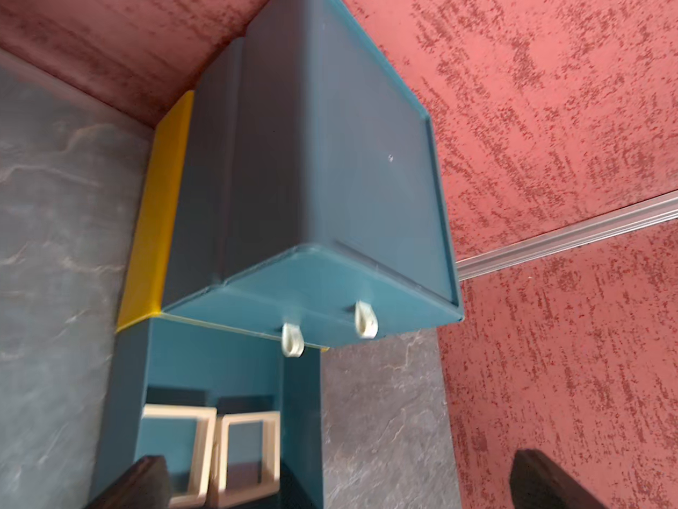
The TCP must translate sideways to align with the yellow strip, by 151 mm left.
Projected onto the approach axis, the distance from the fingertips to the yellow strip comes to 208 mm.
